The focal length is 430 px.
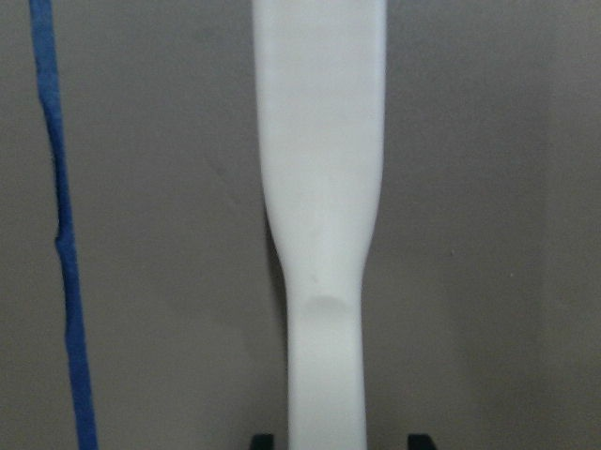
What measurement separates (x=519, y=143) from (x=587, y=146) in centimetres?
2.9

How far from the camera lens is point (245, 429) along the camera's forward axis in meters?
0.210

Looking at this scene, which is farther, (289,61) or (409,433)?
(409,433)

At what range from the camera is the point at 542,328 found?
0.652 feet

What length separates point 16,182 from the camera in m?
0.197

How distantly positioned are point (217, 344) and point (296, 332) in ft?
0.150

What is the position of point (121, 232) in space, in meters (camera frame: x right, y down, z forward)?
(-0.082, 0.004, 0.199)

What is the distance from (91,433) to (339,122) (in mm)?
192

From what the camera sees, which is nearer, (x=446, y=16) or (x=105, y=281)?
(x=446, y=16)

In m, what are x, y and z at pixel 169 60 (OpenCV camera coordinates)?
(-0.056, -0.070, 0.186)

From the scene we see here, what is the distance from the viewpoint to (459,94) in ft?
0.607

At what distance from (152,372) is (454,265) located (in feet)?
0.494

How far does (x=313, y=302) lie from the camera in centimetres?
17.8

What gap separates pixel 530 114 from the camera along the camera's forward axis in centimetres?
18.5

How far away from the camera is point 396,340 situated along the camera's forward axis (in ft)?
0.662

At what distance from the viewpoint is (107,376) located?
20.9cm

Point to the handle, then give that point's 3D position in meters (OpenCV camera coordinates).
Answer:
[320, 187], at (0.008, -0.015, 0.177)
